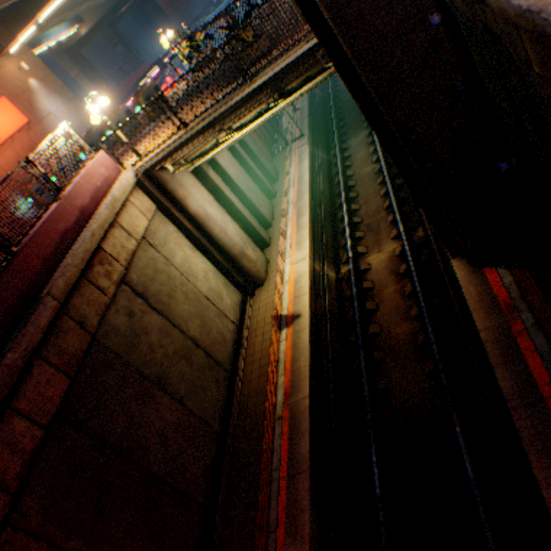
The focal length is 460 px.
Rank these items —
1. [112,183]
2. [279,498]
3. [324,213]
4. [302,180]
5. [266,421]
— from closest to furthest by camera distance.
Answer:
[279,498] → [266,421] → [112,183] → [324,213] → [302,180]

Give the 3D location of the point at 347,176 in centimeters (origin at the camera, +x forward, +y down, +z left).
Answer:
(2166, -468, -334)

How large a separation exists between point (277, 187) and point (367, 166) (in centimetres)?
446

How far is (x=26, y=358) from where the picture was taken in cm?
881

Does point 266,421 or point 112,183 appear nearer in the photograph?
point 266,421

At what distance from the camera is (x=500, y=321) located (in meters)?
10.2

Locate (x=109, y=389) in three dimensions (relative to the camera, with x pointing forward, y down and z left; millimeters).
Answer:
(10367, 2522, 3709)

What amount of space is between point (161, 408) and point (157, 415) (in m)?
0.24

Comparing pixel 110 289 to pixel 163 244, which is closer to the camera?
pixel 110 289

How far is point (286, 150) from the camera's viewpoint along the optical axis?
1012 inches

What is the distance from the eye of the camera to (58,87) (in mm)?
26543

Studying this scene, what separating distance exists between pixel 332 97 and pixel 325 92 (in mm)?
2644

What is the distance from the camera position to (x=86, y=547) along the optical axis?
8477 mm

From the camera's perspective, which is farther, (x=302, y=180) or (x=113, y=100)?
(x=113, y=100)

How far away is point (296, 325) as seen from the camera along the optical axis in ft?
47.8

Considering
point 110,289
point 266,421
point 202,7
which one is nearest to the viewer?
point 110,289

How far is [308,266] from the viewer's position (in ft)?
53.9

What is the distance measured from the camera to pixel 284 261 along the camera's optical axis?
17.6m

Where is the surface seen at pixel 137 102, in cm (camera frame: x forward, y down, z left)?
(1799, -683, 546)

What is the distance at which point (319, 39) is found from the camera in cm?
919

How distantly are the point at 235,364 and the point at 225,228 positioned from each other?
483 centimetres

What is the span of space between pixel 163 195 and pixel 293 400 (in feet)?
25.2

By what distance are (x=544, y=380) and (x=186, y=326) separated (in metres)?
9.03
